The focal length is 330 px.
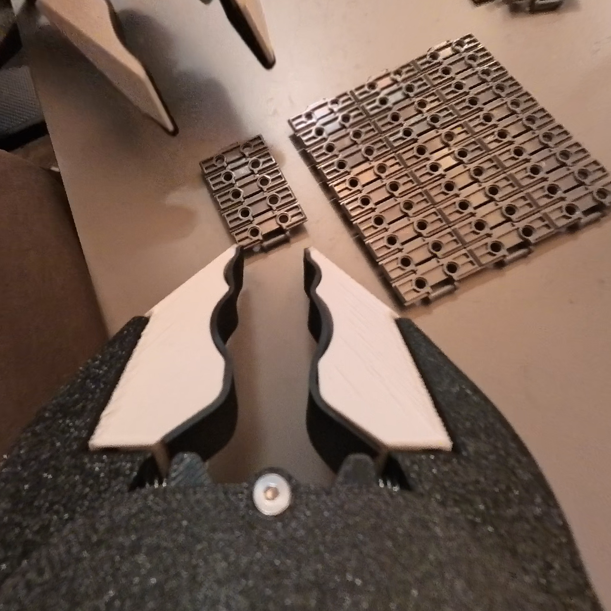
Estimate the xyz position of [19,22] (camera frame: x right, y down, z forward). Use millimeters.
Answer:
(-211, -208, 213)

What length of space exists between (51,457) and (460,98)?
0.219 metres

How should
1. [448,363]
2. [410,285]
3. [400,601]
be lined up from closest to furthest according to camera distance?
[400,601], [448,363], [410,285]

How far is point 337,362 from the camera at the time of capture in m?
0.082

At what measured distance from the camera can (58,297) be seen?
155 mm

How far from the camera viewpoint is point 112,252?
0.560 ft

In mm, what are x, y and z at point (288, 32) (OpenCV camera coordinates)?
(-12, -175, 200)

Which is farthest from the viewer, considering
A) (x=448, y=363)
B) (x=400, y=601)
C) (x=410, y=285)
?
(x=410, y=285)

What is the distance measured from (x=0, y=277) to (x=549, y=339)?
0.251 meters

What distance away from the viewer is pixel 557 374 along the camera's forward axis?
0.495 feet

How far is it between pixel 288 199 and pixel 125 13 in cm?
19.7

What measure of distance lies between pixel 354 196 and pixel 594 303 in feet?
0.376

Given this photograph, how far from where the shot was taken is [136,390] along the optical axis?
72mm

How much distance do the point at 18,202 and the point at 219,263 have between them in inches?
5.60

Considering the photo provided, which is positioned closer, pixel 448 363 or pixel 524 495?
pixel 524 495

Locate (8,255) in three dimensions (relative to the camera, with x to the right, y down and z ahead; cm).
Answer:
(-14.8, -2.5, 15.2)

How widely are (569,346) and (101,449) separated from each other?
0.577ft

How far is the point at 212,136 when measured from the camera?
185 mm

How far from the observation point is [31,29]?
211 mm

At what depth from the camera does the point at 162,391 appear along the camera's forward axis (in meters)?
0.072

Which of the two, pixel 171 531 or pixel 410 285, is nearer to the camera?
pixel 171 531

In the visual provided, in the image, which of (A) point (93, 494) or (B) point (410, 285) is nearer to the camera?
(A) point (93, 494)

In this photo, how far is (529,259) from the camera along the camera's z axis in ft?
0.533
